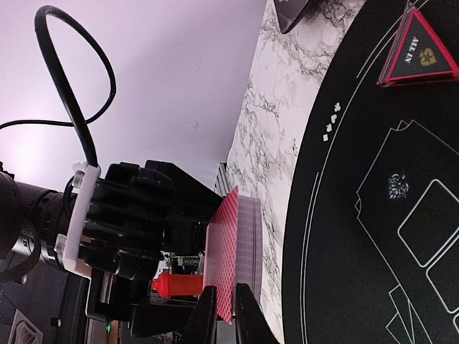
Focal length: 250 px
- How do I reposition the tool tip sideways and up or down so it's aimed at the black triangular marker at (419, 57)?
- 0.12 m to the right; 0.10 m up
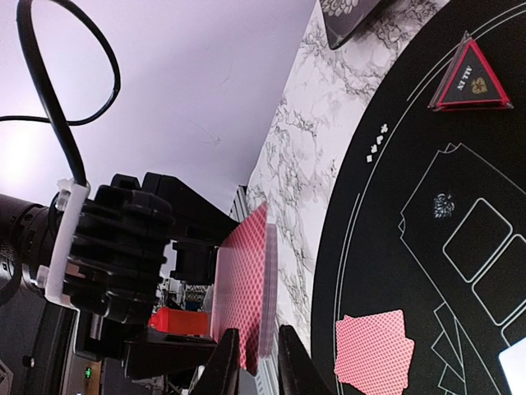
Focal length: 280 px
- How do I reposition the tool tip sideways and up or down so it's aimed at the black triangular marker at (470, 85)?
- 0.15 m to the right; 0.09 m up
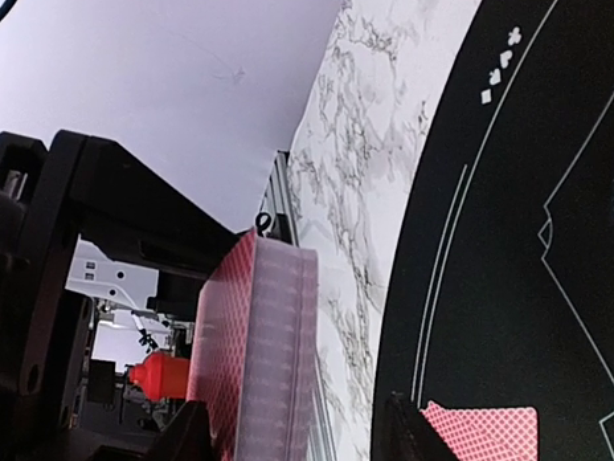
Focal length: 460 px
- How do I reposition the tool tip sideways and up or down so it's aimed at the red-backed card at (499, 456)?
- 0.08 m to the right; 0.07 m down
